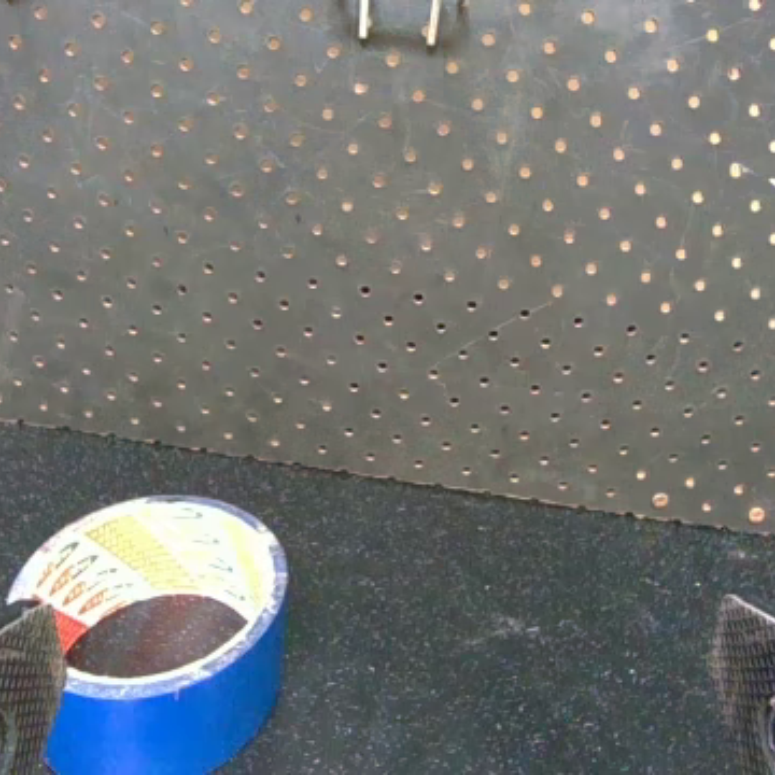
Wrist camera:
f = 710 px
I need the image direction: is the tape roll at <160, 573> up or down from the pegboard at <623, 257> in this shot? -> Down
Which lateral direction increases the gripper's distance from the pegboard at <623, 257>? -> Left
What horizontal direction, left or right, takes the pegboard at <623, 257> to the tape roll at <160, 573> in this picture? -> Left
